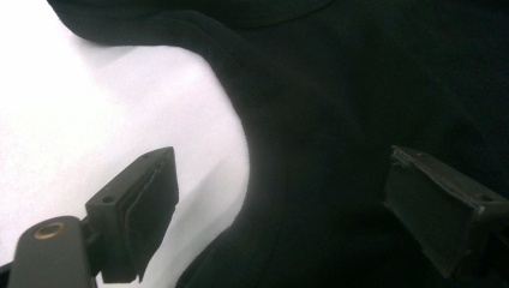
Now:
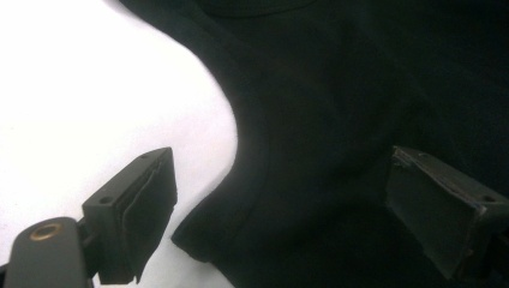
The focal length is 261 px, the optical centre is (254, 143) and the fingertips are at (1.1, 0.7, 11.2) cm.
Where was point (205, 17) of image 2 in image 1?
[210, 21]
